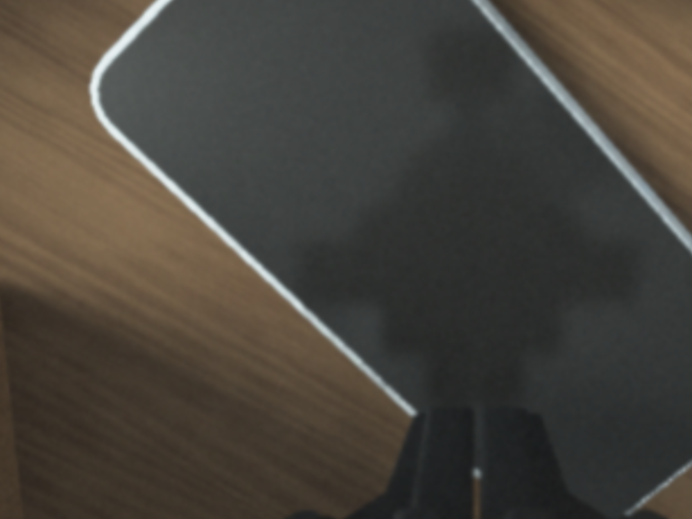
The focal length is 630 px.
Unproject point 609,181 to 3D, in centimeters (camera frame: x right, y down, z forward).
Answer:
(5.0, -1.5, 11.1)

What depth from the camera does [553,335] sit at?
0.122 m

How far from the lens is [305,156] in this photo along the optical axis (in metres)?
0.122

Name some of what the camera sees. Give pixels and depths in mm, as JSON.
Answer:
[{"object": "phone", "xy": [433, 188], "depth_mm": 118}]

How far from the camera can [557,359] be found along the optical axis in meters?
0.124

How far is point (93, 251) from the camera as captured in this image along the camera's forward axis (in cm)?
14.5

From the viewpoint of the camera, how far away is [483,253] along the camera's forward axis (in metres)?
0.120

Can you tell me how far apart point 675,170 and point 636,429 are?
0.182 feet

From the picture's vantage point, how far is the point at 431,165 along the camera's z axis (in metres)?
0.117

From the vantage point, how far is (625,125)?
0.378 ft

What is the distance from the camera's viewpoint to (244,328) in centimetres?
14.4

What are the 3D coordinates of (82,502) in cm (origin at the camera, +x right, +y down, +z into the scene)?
(-5.6, 5.4, 16.4)
